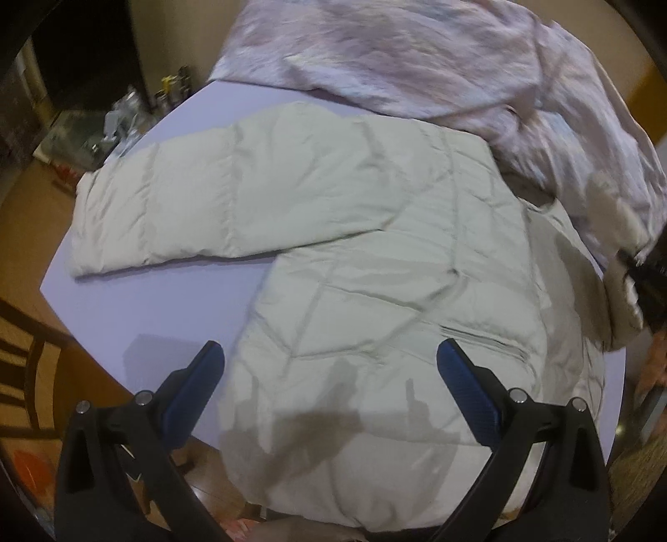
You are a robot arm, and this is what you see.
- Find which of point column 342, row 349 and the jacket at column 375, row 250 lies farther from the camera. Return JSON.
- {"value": "jacket at column 375, row 250"}
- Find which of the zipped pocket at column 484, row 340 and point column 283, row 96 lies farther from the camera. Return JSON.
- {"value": "point column 283, row 96"}
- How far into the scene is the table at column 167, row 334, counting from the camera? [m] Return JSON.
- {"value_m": 0.196}
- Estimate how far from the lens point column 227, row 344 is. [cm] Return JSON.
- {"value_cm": 20.4}
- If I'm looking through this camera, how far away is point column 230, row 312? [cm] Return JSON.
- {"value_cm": 21.5}
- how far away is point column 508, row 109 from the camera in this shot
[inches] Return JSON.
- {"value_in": 12.2}
